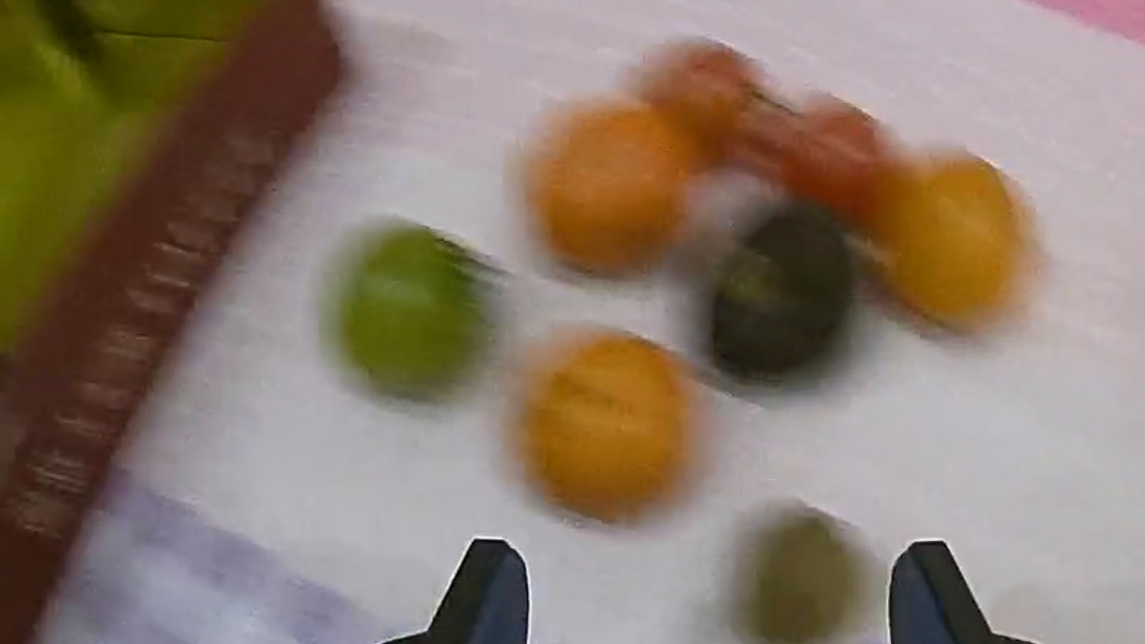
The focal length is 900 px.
Q1. Does the orange located at (610, 403) surpass 3.2 inches in width? (yes/no)
A1. no

Q2. Calculate the distance from the orange located at (610, 403) to the green fruit located at (417, 325). In inches, please. A rough figure will do. Answer in a sentence.
A2. My estimate is 2 inches.

